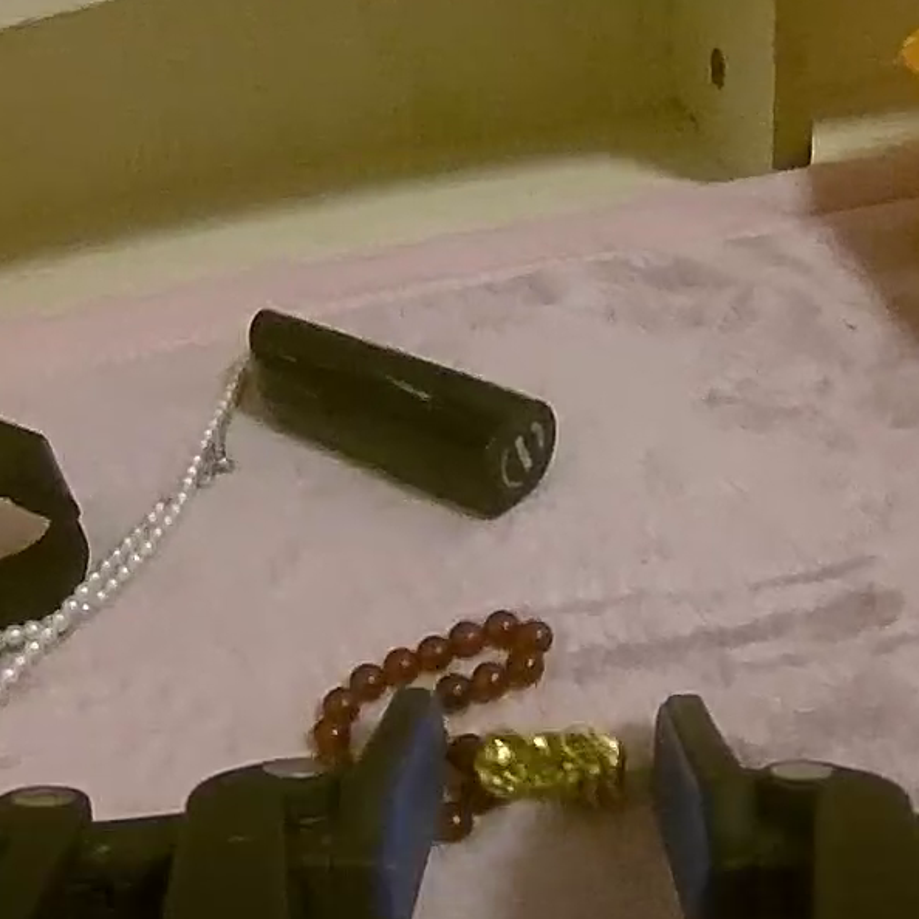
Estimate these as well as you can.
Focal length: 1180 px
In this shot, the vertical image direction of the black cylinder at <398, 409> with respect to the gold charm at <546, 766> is up.
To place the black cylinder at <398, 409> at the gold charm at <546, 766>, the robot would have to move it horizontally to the right in the image.
